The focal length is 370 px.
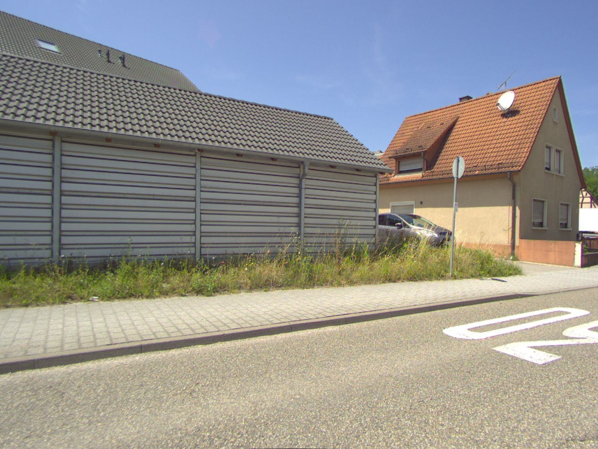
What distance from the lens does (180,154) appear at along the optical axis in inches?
321

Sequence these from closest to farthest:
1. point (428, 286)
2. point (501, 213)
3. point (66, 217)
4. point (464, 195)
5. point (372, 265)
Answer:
point (66, 217) → point (428, 286) → point (372, 265) → point (501, 213) → point (464, 195)

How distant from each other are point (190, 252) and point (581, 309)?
8.00 metres

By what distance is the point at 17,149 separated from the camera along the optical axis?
666 centimetres

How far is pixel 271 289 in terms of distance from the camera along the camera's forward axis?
752 cm

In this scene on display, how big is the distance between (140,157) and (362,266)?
566cm

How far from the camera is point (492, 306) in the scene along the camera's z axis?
719cm

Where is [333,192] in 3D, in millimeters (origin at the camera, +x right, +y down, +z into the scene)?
(974, -860, 10362)

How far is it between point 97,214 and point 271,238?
3.93m

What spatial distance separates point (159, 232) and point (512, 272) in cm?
1086

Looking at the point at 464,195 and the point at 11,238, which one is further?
the point at 464,195

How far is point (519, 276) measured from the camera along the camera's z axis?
11.1 metres

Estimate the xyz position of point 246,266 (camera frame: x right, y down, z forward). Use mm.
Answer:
(-1129, 854, 7800)

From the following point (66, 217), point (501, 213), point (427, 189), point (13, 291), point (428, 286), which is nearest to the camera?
point (13, 291)

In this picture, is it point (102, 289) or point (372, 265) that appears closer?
point (102, 289)

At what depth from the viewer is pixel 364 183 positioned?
10.9 meters

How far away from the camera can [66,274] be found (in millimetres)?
6452

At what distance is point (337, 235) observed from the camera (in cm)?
1029

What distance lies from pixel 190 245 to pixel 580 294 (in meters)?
9.30

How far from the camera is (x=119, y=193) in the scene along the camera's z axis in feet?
24.8

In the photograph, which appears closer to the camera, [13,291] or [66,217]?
[13,291]

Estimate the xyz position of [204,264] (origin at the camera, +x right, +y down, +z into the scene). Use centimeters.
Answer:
(-204, 83, 789)

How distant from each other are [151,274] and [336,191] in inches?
217
